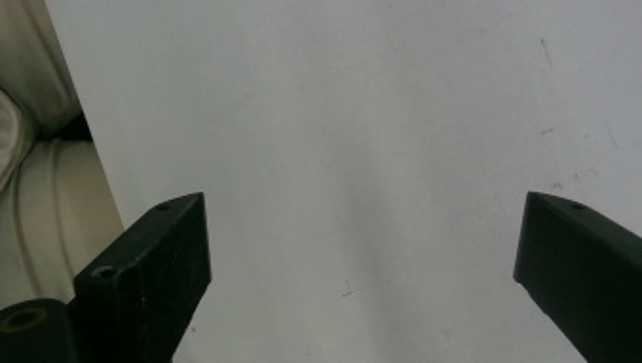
Query: Along the viewing direction, how far away is the point at (6, 4), in m? Reply in plain English.
Result: Its depth is about 0.342 m.
Query: At what distance from the camera does the point at (297, 303) appear, in m? Reply in plain English.
Result: It's 0.215 m away.
Query: From where this photo was taken, how far away is the point at (553, 97), in m? Reply in plain English.
Result: The depth is 0.207 m.
Query: Compute the depth of the point at (272, 94) in camera coordinates. Give it in m. Reply in plain English.
Result: 0.219 m or so.
Query: Can you tell how far the point at (137, 8) is from the camera, in m? Reply in plain English.
Result: That's 0.228 m.
